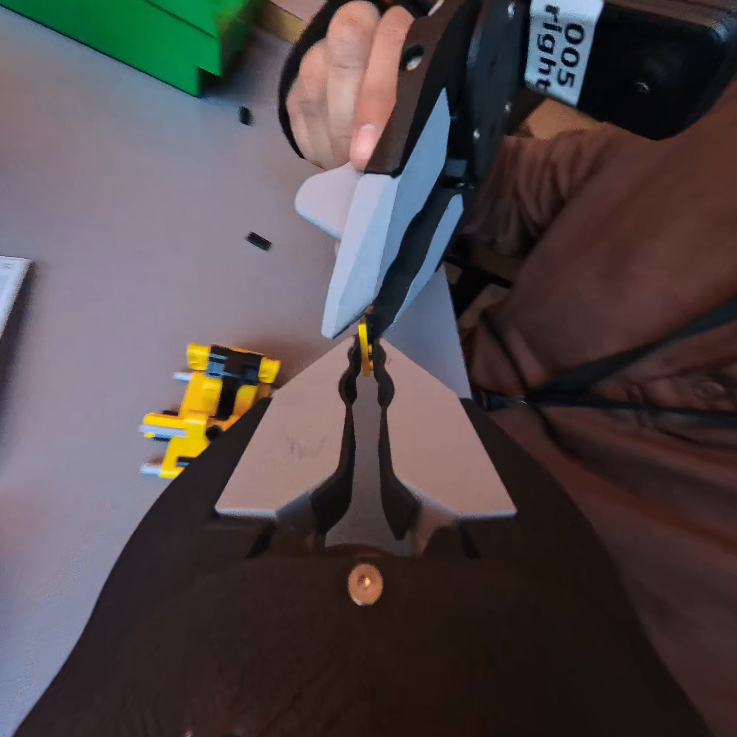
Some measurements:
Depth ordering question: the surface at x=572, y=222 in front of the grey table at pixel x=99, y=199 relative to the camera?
no
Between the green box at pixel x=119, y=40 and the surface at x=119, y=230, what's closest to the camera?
the surface at x=119, y=230
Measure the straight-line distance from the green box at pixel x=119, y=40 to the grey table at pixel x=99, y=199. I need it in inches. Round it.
6 inches
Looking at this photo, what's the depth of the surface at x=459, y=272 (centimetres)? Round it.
49 centimetres
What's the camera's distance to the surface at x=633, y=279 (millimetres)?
228 millimetres
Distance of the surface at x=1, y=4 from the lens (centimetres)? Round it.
23 centimetres
